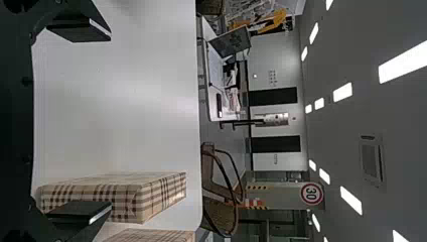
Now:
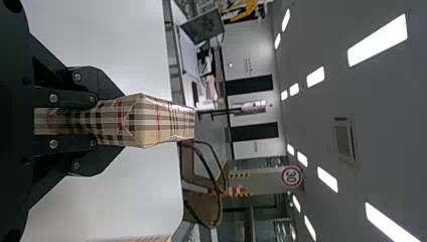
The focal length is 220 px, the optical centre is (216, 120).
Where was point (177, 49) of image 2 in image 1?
[205, 63]
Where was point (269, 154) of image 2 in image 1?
[289, 168]
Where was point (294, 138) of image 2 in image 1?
[317, 154]
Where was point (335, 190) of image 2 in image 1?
[359, 212]
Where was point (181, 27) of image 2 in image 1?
[210, 42]
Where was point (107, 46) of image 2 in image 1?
[150, 67]
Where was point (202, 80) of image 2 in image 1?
[227, 91]
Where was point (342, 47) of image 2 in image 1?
[373, 63]
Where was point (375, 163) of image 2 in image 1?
[405, 188]
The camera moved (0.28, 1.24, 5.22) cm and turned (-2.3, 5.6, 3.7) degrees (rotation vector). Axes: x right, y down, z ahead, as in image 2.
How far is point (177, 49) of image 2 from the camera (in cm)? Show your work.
Same point in image 1: (205, 63)
Lens distortion: small
Corrected for the turn = (205, 63) rotated by (2.3, -5.6, -3.7) degrees = (179, 54)
Parallax in y = 54 - 49 = 5 px, too small to triangulate
Estimated depth ≈ 113.5 cm
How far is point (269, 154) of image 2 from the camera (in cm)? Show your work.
Same point in image 1: (289, 168)
Lens distortion: small
Corrected for the turn = (289, 168) rotated by (2.3, -5.6, -3.7) degrees = (268, 154)
Parallax in x = 268 - 269 = -1 px, too small to triangulate
Estimated depth ≈ 1075.3 cm
